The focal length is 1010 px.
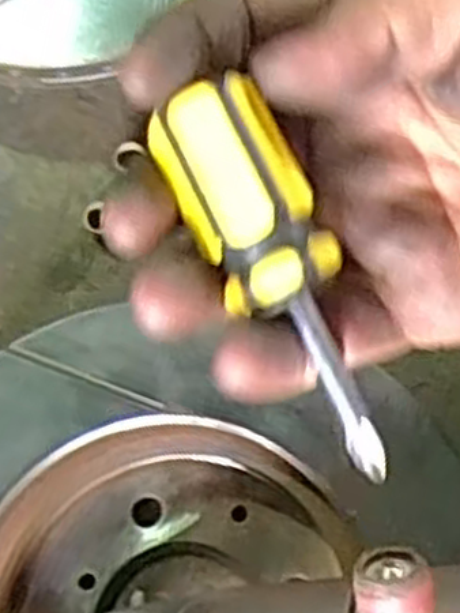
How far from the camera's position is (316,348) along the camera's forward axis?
19.5 centimetres

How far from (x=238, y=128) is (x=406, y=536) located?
10.37 inches

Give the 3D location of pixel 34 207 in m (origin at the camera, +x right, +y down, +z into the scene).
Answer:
(-0.092, -0.047, 0.487)

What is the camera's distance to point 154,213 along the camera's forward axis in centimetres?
19.2

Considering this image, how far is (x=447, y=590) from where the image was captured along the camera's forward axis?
1.060ft

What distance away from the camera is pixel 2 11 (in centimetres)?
46.9

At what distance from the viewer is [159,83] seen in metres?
0.187

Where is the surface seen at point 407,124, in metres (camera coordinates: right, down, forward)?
(0.039, -0.040, 0.217)

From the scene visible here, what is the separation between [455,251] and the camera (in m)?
0.211

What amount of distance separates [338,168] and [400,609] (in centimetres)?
9.1

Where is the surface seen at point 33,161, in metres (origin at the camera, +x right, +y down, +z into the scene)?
(-0.094, -0.071, 0.495)

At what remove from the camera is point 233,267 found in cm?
19.3

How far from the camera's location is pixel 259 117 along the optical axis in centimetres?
19.3

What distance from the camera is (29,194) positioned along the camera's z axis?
0.490 metres
